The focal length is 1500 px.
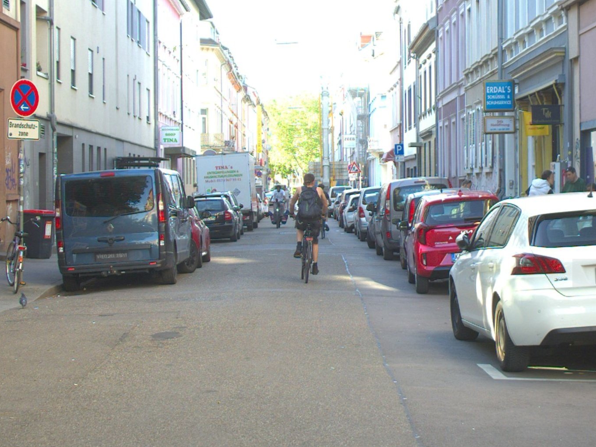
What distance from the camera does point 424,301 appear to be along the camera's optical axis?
20274 millimetres

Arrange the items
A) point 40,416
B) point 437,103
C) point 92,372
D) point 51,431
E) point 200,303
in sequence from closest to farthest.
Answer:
point 51,431 < point 40,416 < point 92,372 < point 200,303 < point 437,103

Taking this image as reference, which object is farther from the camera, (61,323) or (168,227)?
(168,227)

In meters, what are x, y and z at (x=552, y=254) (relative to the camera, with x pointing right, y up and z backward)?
(2.08, -0.25, -12.24)

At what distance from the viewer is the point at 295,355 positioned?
528 inches

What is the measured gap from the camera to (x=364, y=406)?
10.5m

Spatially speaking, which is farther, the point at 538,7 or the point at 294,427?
the point at 538,7

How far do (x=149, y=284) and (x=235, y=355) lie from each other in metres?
10.7

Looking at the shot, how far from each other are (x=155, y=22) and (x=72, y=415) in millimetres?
51119

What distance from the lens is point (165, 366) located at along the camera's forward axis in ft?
41.9

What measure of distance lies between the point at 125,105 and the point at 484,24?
1223cm

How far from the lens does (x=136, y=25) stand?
175 ft

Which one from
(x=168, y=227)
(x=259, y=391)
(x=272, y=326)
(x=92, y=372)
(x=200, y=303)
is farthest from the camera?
(x=168, y=227)

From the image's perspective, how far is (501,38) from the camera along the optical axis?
4433 centimetres

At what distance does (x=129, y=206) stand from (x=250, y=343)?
406 inches

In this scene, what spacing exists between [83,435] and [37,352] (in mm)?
4824

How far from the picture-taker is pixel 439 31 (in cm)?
6342

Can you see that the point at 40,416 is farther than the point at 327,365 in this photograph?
No

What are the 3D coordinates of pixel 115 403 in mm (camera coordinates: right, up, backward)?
(-1300, -1273, -10713)

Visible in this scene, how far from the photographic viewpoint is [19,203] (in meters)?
32.1

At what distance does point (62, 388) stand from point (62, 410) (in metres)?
1.03

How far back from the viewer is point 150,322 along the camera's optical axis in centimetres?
1703

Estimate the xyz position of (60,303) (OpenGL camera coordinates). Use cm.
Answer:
(-318, -107, -2016)
